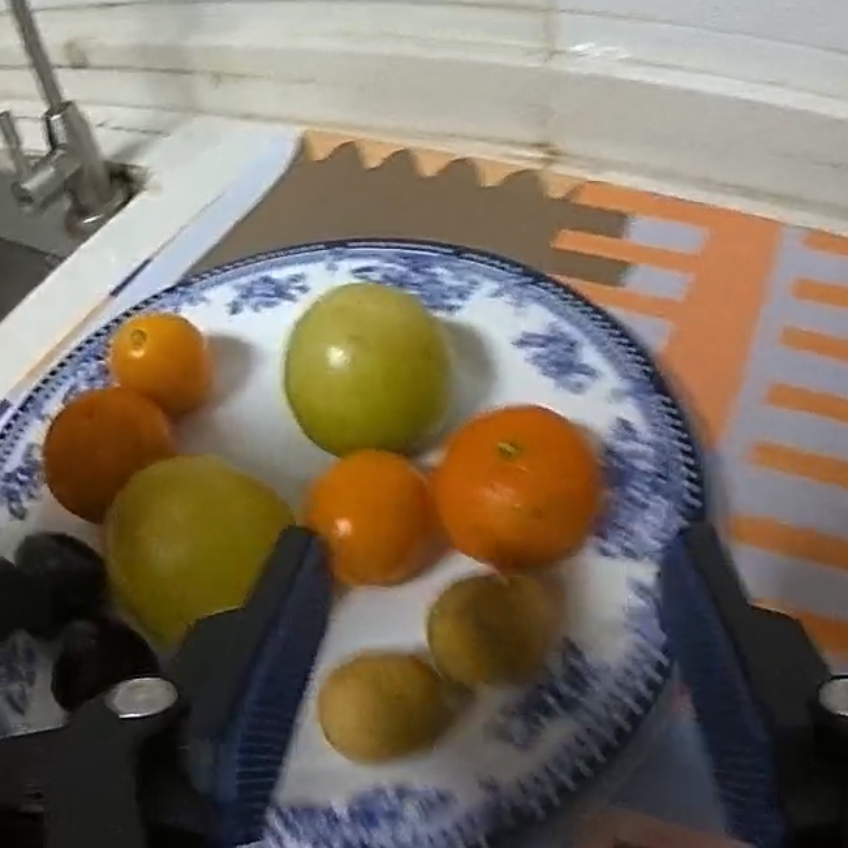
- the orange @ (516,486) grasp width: 40 millimeters
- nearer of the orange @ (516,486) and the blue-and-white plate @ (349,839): The blue-and-white plate
